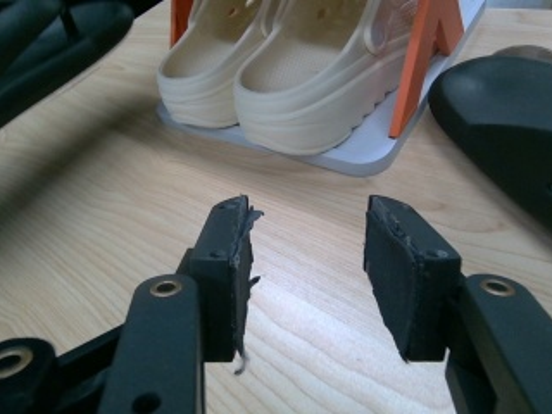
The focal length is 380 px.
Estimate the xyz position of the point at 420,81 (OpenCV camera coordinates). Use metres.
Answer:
(0.100, -0.087, 0.258)

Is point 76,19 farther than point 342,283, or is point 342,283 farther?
point 76,19

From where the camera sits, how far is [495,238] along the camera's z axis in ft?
0.676

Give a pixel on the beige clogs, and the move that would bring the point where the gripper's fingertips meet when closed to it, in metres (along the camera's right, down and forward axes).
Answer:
(276, 69), offset (-0.009, -0.112, 0.176)

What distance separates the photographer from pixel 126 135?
0.376 meters

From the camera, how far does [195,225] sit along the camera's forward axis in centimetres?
27.1

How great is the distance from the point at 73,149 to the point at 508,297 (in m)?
0.412

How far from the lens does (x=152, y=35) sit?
534mm

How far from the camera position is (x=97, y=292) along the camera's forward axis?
25.5 centimetres

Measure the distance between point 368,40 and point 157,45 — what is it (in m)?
0.355

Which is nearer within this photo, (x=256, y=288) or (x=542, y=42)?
(x=256, y=288)

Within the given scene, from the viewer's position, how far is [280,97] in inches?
9.32

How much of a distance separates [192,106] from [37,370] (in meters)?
0.265

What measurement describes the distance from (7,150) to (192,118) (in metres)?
0.259

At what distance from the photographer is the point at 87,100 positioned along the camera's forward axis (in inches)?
17.67

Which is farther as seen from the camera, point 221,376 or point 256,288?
point 256,288

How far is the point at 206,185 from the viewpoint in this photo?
0.975 ft

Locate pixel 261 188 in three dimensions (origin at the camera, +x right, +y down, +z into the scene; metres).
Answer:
(-0.011, -0.013, 0.279)
